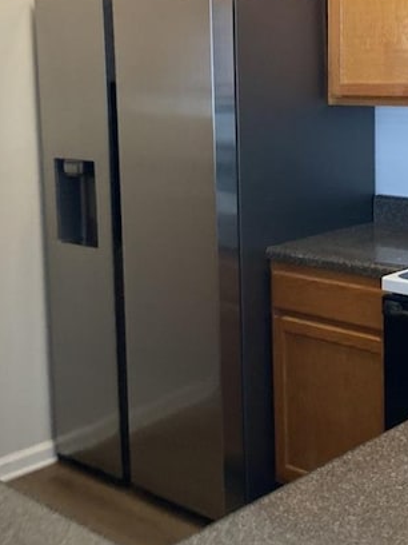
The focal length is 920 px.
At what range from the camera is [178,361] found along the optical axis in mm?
2991

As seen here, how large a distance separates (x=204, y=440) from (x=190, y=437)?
0.21ft

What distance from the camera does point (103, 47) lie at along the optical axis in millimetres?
2998

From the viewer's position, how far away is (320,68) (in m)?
2.96

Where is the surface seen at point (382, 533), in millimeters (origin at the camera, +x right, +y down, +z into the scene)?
(202, 293, 1065)

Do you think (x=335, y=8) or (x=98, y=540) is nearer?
(x=98, y=540)

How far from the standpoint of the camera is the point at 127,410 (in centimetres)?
324

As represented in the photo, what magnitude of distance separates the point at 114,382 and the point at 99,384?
73 millimetres

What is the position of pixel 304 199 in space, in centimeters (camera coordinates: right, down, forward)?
(33, -24, 299)

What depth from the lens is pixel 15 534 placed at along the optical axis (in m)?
1.03

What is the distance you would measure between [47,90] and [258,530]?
94.6 inches

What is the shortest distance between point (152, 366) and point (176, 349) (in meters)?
0.14

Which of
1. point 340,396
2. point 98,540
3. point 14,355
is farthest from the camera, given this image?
point 14,355

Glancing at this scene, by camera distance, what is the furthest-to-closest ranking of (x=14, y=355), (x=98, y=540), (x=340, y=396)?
(x=14, y=355), (x=340, y=396), (x=98, y=540)

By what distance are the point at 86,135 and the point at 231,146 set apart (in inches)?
24.2

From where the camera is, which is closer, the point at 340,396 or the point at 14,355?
the point at 340,396

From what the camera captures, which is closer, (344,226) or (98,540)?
(98,540)

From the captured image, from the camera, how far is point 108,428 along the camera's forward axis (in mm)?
3303

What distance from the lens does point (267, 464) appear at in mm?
3034

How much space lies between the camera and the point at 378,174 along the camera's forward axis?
10.6 feet

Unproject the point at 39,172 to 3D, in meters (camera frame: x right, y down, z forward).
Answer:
(-0.59, -0.36, 3.33)

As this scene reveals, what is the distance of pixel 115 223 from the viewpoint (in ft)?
10.2

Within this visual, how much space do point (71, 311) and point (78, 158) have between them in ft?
1.82
